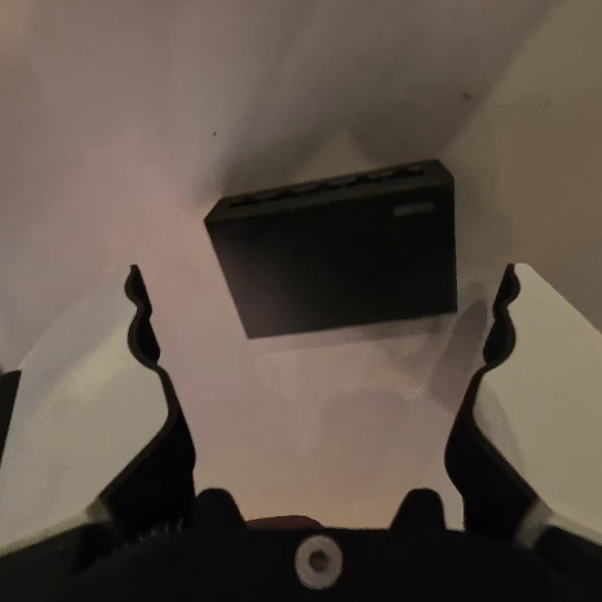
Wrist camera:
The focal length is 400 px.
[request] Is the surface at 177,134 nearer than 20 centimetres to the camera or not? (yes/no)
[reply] yes
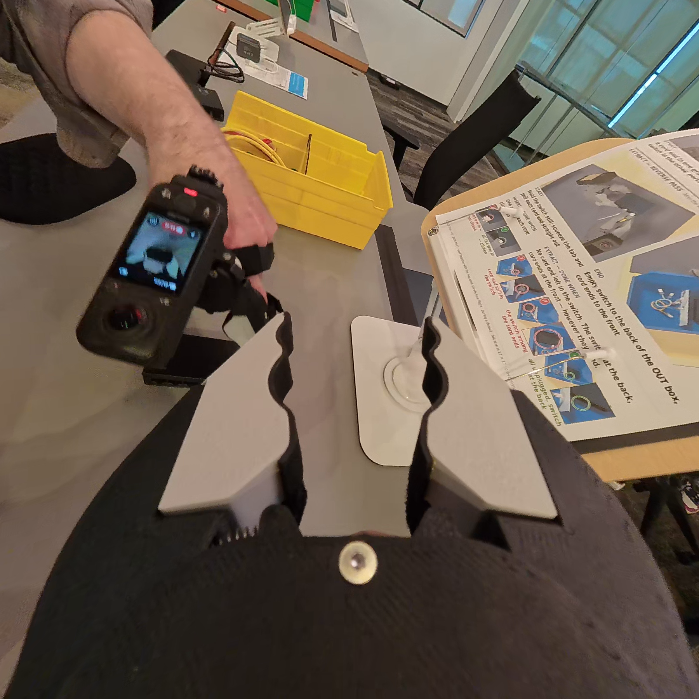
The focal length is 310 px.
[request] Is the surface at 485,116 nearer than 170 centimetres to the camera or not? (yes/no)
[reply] yes
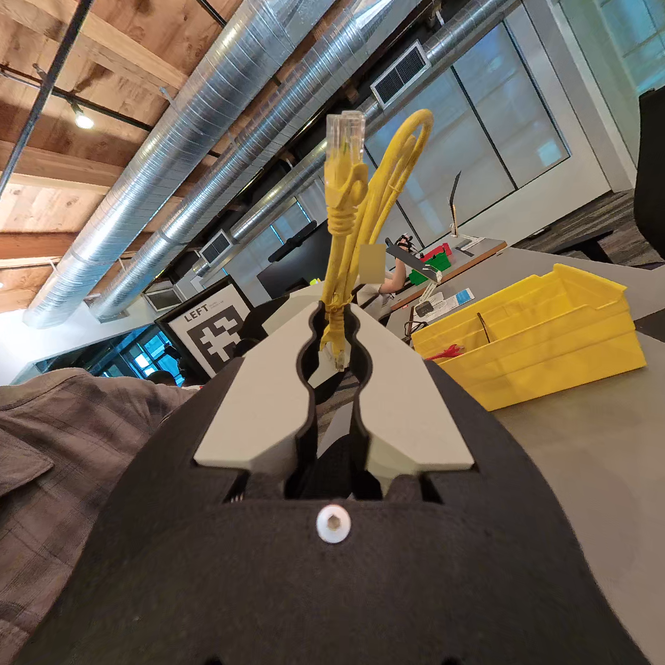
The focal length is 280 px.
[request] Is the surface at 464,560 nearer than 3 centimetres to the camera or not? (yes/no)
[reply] no
